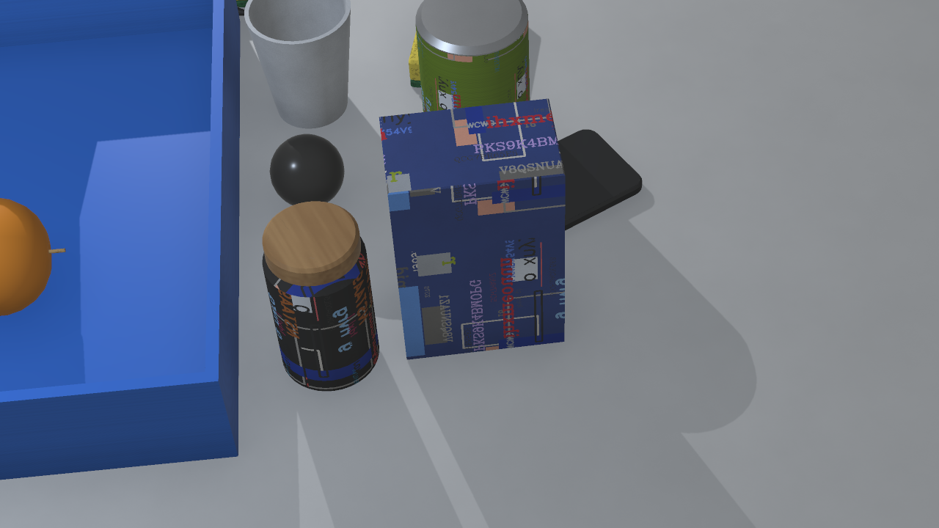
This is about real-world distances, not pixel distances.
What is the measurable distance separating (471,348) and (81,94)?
0.376 m

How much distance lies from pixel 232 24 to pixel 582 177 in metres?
0.284

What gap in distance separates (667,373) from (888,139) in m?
0.259

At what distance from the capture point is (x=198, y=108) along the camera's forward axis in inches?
46.07

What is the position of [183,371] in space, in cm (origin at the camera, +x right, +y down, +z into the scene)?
(-17.9, 6.7, 101.4)

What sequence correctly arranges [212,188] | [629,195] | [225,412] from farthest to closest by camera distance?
[629,195], [212,188], [225,412]

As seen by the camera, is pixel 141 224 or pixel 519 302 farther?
pixel 141 224

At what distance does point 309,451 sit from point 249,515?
55 millimetres

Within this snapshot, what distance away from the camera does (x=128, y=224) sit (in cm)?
109.8

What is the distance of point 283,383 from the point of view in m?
1.008

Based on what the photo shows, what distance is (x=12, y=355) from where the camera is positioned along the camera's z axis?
1.028 metres

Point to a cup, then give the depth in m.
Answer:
(306, 64), 1.100 m

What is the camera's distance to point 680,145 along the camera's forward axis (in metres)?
1.129

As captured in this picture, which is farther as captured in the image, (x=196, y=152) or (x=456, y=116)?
(x=196, y=152)

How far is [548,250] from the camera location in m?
0.952

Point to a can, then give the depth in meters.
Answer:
(472, 53), 1.042 meters

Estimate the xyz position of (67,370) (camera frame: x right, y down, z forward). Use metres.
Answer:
(-0.251, 0.067, 1.018)

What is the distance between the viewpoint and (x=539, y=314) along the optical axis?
996 mm

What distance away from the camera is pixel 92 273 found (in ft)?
3.511
